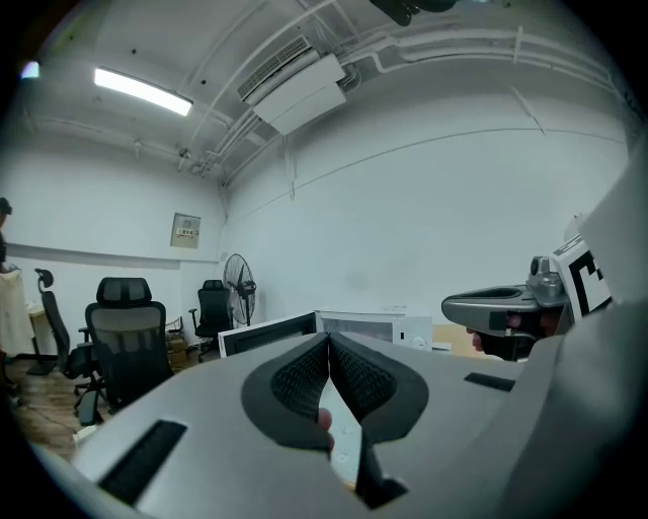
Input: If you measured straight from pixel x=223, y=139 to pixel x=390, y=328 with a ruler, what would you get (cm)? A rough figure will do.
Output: Around 279 cm, point to point.
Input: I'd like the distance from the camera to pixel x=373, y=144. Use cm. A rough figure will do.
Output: Roughly 119 cm from the viewpoint.
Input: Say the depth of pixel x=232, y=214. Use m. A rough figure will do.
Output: About 2.42 m from the camera.
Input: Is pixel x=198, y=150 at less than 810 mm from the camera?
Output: nope
